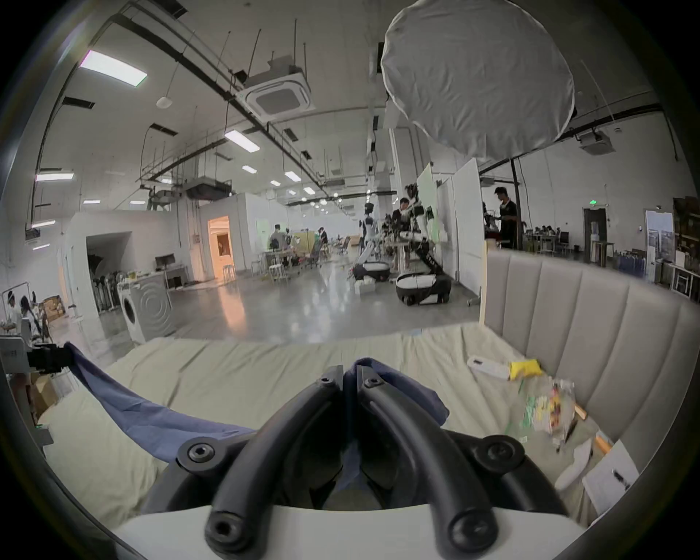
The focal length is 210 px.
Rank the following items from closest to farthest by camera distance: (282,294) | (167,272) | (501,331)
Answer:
(501,331) → (282,294) → (167,272)

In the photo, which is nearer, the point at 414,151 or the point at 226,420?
the point at 226,420

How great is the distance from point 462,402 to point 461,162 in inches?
267.55

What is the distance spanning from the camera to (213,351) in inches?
32.23

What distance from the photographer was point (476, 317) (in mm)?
1929

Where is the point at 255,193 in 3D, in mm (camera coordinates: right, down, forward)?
(-3493, -3200, 6701)

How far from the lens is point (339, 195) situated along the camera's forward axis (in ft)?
22.115

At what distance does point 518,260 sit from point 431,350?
45.9 cm

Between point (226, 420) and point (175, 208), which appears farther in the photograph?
point (175, 208)

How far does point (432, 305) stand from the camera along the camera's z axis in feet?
8.011

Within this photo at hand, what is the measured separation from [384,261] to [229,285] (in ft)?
14.044

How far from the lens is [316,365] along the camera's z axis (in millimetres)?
712

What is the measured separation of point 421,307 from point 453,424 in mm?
2166

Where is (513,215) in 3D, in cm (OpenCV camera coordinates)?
(293.6, -116.2, 285.5)

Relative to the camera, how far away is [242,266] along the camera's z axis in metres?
6.423

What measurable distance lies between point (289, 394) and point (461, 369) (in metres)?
0.548

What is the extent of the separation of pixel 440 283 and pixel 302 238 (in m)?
5.135

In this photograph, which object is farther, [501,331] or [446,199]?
[446,199]

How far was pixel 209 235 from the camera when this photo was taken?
20.397 feet

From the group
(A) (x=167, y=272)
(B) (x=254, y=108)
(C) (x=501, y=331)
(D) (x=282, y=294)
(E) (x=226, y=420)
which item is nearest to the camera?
(E) (x=226, y=420)

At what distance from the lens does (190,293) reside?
4707 millimetres

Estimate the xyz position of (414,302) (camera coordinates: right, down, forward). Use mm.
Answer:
(803, 278, 2498)

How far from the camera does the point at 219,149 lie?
515.1cm
